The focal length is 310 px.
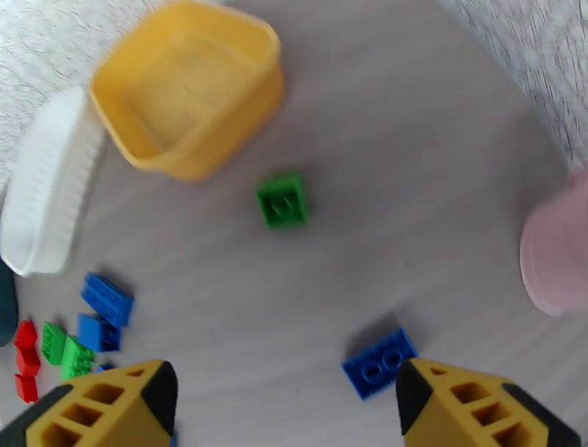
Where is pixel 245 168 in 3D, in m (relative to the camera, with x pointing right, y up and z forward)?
(-0.041, 0.050, 0.266)

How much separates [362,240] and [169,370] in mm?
169

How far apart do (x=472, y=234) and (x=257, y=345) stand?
18.4 centimetres

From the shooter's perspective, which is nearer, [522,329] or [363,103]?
[522,329]

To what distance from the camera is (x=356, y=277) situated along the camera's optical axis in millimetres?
219

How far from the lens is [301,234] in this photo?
23.9 cm

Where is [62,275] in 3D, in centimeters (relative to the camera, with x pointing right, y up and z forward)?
(-29.0, -6.1, 30.4)

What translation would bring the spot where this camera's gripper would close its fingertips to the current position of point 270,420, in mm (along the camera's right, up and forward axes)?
(-19, -104, 118)

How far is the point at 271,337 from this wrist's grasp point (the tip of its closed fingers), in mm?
140

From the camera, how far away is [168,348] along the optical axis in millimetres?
244

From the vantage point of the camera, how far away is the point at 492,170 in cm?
20.7

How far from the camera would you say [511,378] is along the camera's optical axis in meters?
0.164

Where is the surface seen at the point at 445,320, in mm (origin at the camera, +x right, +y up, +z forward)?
(109, -66, 193)

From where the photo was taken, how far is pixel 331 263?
0.227 meters

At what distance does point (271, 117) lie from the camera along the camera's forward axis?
27.3 centimetres

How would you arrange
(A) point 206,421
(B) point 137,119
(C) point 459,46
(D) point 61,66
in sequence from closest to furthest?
(A) point 206,421 → (C) point 459,46 → (B) point 137,119 → (D) point 61,66

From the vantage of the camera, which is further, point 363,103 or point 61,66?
point 61,66

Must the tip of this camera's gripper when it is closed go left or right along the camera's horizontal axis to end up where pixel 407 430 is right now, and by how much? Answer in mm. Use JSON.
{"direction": "right", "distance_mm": 35}

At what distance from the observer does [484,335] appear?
0.181 metres

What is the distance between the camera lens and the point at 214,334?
23.7cm

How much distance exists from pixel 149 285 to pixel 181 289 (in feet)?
0.125

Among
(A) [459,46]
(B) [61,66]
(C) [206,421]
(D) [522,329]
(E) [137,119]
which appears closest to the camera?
(D) [522,329]

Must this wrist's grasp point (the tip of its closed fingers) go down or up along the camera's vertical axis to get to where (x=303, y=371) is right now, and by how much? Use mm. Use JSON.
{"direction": "down", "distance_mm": 58}

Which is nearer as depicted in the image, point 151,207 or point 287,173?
point 287,173

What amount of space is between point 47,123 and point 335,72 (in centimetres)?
41.9

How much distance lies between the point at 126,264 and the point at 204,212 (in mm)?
103

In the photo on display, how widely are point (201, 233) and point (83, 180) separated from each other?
0.615 feet
